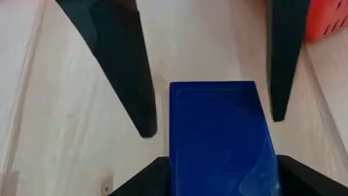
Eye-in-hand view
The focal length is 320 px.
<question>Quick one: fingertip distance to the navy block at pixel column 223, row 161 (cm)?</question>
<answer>1.3</answer>
